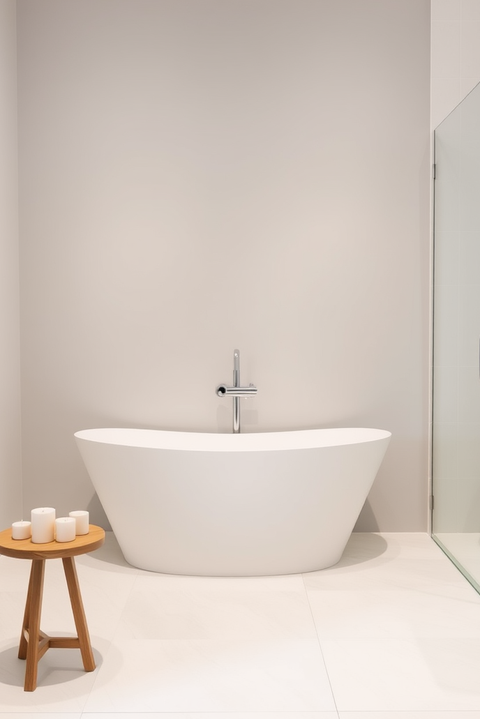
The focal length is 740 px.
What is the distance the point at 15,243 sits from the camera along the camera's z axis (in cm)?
395

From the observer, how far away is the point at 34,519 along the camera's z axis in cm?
230

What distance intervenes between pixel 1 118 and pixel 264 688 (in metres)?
2.94

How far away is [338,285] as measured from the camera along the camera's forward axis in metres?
4.02

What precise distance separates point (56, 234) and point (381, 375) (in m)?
1.91

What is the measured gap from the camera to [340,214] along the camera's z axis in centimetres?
401

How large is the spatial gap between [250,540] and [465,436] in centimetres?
108

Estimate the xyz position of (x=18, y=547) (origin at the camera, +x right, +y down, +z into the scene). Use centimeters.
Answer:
(-69, 58, 227)

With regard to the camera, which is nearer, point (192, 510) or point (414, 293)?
point (192, 510)

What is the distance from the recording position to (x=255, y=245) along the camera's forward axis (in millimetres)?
4016

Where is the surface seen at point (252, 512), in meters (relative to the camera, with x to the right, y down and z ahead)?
(0.06, 0.68, 3.27)

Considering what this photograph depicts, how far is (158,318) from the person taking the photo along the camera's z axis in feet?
13.2

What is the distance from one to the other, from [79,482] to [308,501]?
138 centimetres

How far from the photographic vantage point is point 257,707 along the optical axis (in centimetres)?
214

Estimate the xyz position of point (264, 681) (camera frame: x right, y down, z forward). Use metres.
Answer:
(0.08, 1.02, 2.30)

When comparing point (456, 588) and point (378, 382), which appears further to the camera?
point (378, 382)

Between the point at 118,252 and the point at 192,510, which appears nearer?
the point at 192,510

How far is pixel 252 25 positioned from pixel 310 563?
9.14 feet

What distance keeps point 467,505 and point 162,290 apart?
1.91 metres

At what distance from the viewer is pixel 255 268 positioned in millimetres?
4019

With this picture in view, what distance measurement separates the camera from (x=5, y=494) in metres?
3.72
